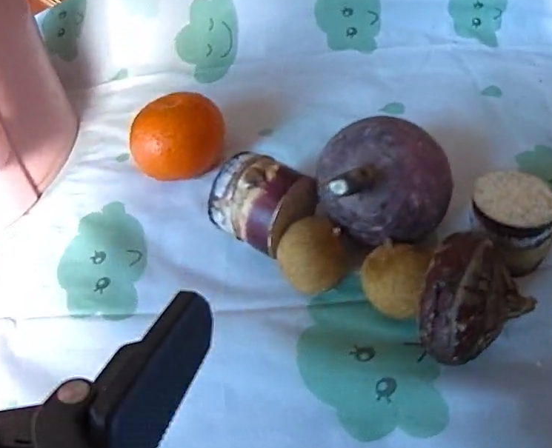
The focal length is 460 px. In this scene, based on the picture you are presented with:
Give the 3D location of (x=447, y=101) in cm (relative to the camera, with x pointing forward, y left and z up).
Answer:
(23.6, -9.6, 6.9)

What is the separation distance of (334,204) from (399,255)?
2.9 cm

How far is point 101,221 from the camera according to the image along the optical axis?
0.207 meters

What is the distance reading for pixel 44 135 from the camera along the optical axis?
0.757ft

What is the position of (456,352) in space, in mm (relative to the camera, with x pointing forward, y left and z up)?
(120, -50, -38)

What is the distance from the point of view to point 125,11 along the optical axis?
0.938 ft

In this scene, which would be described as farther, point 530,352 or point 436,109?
point 436,109

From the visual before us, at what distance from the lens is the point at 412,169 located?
0.146m

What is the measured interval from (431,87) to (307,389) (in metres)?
0.189

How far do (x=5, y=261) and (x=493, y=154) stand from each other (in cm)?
25.1

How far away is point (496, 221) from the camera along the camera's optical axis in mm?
142

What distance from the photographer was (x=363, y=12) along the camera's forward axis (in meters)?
0.280

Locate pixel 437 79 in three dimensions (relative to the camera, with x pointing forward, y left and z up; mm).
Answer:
(251, -96, 87)

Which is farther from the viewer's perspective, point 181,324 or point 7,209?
point 7,209

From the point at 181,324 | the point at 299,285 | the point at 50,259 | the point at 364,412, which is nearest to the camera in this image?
the point at 181,324

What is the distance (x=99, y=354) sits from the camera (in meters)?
0.161

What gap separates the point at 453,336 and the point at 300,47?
0.752 ft

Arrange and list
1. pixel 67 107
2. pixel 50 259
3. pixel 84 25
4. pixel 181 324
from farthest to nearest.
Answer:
pixel 84 25 > pixel 67 107 > pixel 50 259 > pixel 181 324

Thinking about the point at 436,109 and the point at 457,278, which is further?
the point at 436,109

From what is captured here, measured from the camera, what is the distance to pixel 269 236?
0.531 feet

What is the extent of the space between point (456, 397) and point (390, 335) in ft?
0.104

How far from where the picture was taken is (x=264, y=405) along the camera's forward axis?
14.2cm
